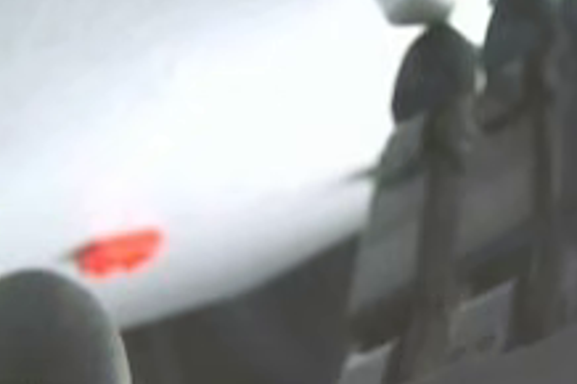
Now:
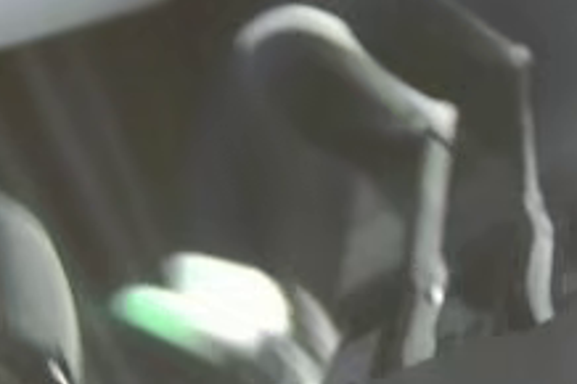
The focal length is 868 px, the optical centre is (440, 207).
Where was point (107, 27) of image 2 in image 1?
[197, 312]
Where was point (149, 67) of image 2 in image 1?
[229, 352]
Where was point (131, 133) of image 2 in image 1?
out of view
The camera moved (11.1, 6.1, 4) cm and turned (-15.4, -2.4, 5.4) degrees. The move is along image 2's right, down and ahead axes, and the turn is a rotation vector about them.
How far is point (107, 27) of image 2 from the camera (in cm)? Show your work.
Match in image 1: (197, 312)
Lens distortion: small
With the camera's turn undone = (197, 312) rotated by (15.4, 2.4, -5.4) degrees = (236, 98)
Disparity in x = 236 − 107 = 129 px
Pixels from centre = 236 − 440 = -204 px
Depth = (focal length × move right − pixels from centre × move ahead) ÷ disparity = (868 × 11.1 − (-204) × 4) ÷ 129 = (9634.8 − (-816)) ÷ 129 = 10450.8 ÷ 129 = 81.0 cm
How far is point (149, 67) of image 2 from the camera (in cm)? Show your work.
Match in image 1: (229, 352)
Lens distortion: small
With the camera's turn undone = (229, 352) rotated by (15.4, 2.4, -5.4) degrees = (273, 134)
Disparity in x = 273 − 149 = 124 px
Pixels from centre = 273 − 440 = -167 px
Depth = (focal length × move right − pixels from centre × move ahead) ÷ disparity = (868 × 11.1 − (-167) × 4) ÷ 124 = (9634.8 − (-668)) ÷ 124 = 10302.8 ÷ 124 = 83.1 cm
